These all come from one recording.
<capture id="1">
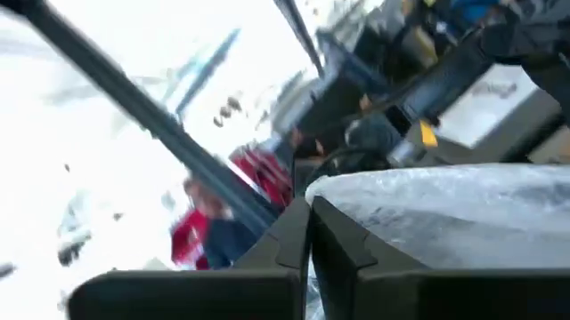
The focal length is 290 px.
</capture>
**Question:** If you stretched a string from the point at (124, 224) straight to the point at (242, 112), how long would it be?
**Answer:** From the point at (124, 224) to the point at (242, 112) it is 1.68 metres.

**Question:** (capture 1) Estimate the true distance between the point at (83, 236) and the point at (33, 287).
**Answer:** The real-world distance between the point at (83, 236) and the point at (33, 287) is approximately 0.56 metres.

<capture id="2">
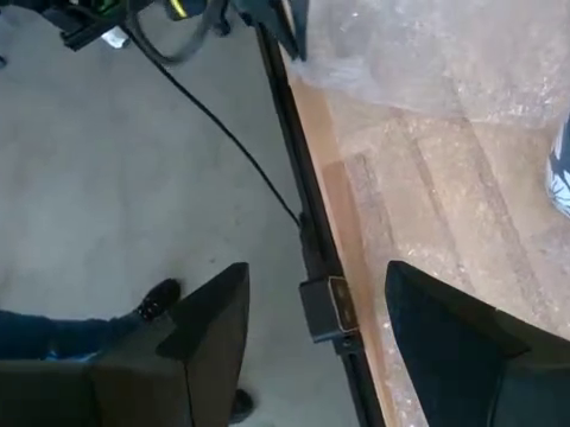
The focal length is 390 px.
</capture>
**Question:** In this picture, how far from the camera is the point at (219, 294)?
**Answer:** The point at (219, 294) has a depth from the camera of 0.08 metres.

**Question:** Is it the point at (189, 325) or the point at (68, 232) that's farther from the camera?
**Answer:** Measured from the camera, the farther of the point at (189, 325) and the point at (68, 232) is the point at (68, 232).

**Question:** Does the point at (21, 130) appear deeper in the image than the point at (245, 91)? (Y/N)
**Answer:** Y

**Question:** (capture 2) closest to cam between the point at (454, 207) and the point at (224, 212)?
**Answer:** The point at (454, 207) and the point at (224, 212) differ in depth, and the closer of them is the point at (454, 207).

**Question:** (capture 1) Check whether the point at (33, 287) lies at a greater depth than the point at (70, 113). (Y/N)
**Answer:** Y

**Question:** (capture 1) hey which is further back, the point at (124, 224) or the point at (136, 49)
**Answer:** Checking the point at (124, 224) against the point at (136, 49), the farther from the camera turns out to be the point at (124, 224).

